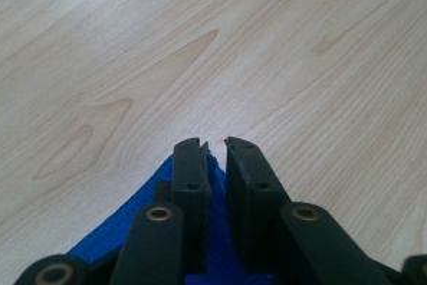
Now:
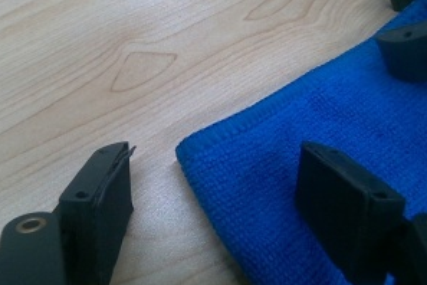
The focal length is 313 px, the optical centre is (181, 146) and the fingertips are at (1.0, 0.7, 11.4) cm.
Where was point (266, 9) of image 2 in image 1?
[57, 162]
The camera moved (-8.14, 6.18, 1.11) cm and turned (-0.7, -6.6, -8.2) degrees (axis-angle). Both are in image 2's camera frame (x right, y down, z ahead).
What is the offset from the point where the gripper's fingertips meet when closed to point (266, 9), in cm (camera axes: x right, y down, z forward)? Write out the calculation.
Same point in image 1: (57, 162)
Lens distortion: small
With the camera's turn undone = (57, 162) rotated by (0.7, 6.6, 8.2) degrees = (96, 143)
Disparity in x = 96 − 266 = -170 px
Pixels from centre = 96 − 181 = -85 px
Depth = (focal length × move right − pixels from centre × move ahead) / disparity = (313 × (-8.14) − (-85) × 1.11) / (-170) = (-2547.82 − (-94.35)) / (-170) = -2453.47 / (-170) = 14.4 cm
Right of the camera = (x − centre x) × depth / focal length = (266 − 181) × 14.4 / 313 = 3.9 cm
Down from the camera = (y − centre y) × depth / focal length = (9 − 146) × 14.4 / 313 = -6.3 cm
Offset = (right, down, depth) − fingertips = (3.9, -6.3, 14.4) − (1.0, 0.7, 11.4) = (2.9, -7.0, 3.0) cm
If I closed now, would that point be between the fingertips? no
